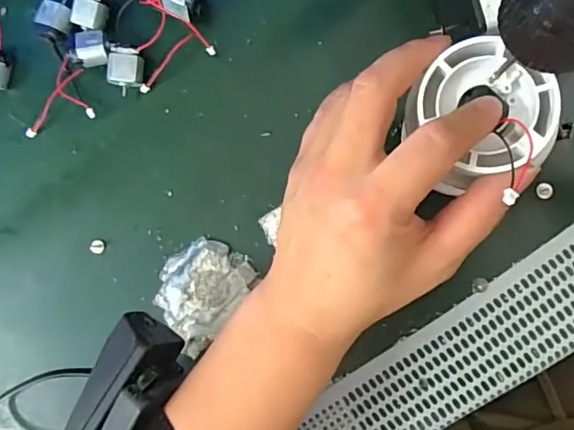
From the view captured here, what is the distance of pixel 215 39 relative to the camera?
302mm

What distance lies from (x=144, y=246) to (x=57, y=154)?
3.16 inches

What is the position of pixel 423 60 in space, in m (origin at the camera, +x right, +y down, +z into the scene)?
(0.054, -0.061, 0.197)

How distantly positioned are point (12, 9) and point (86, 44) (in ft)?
0.22

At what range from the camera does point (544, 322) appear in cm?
26.9

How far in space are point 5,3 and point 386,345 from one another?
0.31 meters

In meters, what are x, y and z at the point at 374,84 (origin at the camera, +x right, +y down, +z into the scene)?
(0.033, -0.050, 0.190)

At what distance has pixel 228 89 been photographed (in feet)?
0.99

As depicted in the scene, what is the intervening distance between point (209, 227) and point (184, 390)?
9.6 cm

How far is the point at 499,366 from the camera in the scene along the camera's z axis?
0.895ft

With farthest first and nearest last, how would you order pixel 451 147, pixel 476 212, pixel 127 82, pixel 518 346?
pixel 127 82, pixel 518 346, pixel 476 212, pixel 451 147

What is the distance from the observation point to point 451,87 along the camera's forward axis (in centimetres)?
20.6

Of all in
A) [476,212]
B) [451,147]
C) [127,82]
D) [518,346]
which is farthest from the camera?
[127,82]

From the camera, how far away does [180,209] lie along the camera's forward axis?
316 millimetres

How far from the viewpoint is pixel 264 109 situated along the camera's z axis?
0.30 meters

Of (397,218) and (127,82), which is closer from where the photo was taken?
(397,218)

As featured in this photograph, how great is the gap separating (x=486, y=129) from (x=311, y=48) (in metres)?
0.14

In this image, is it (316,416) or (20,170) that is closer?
(316,416)

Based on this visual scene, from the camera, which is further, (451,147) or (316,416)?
(316,416)

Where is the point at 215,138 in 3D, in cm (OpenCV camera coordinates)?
(-4.3, -4.7, 30.9)

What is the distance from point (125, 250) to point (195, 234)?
1.75 inches

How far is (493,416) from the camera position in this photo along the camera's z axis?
306 millimetres

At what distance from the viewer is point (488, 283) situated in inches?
10.85
